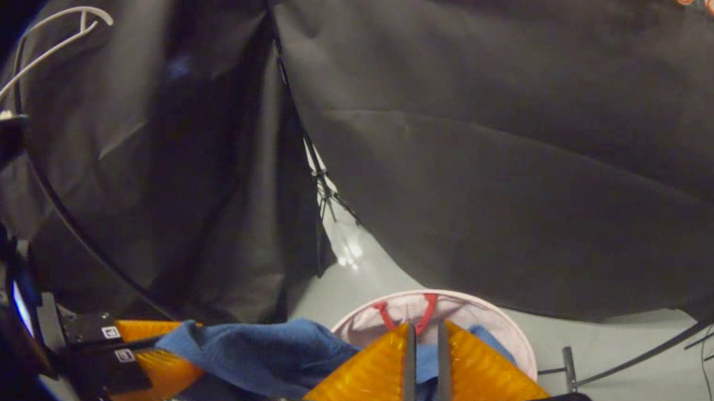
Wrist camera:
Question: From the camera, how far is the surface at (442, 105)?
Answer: ~506 mm

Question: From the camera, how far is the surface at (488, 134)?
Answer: ~475 mm

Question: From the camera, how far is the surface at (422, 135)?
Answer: ~571 mm

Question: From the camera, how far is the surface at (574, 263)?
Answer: ~495 mm

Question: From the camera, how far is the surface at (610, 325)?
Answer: ~604 mm

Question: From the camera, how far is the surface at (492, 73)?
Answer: ~408 mm

